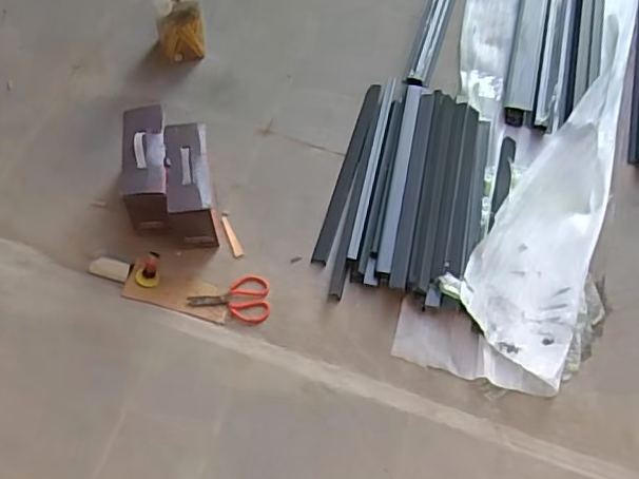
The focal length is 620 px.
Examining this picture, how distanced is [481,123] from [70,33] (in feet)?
4.131

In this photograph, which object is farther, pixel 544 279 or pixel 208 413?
pixel 544 279

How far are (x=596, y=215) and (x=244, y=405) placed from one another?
3.375 feet

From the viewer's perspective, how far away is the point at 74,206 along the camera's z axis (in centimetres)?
163.2

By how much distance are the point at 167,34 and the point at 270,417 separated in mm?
1107

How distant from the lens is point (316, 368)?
1398mm

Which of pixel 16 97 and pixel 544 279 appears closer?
pixel 544 279

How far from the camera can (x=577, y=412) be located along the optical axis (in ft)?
4.751

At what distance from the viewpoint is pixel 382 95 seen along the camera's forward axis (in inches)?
70.45

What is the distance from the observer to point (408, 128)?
1701 mm

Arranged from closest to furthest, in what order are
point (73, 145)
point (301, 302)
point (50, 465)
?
1. point (50, 465)
2. point (301, 302)
3. point (73, 145)

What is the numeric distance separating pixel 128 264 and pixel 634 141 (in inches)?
56.04

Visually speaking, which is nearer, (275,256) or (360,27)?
(275,256)

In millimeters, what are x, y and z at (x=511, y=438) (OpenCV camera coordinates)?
(431, 445, 1397)

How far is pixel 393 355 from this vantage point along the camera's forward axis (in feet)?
4.800

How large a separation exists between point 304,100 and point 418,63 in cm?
35.0

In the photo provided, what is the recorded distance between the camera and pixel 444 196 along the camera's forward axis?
1.601 m

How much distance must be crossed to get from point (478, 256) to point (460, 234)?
0.071m

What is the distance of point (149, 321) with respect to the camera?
1.448 metres

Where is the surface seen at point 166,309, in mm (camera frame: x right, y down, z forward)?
(-361, 165, 1468)

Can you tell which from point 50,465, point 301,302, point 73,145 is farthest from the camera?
point 73,145

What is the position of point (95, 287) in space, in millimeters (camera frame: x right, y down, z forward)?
(-537, 115, 1496)

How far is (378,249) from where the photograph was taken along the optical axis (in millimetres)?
1558
